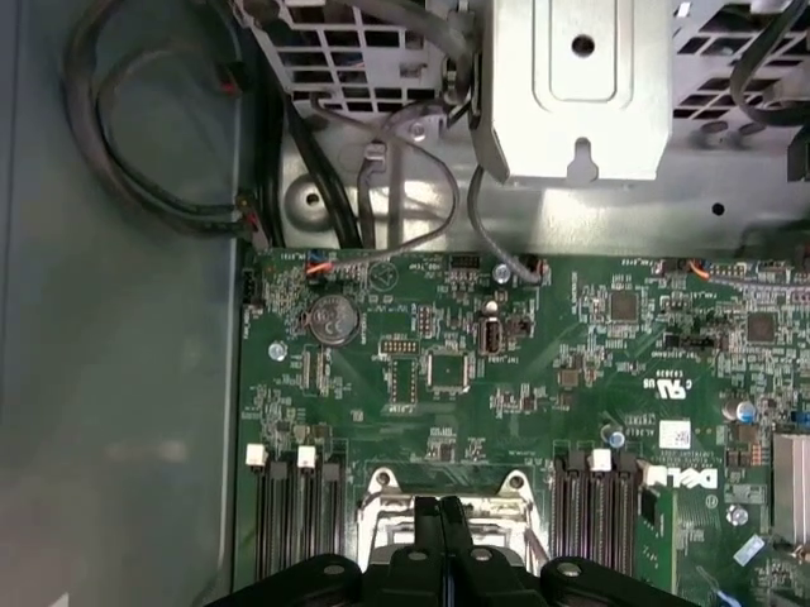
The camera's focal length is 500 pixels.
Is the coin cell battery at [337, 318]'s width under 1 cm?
no

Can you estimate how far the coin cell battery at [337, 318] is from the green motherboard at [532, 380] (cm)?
8.6 cm

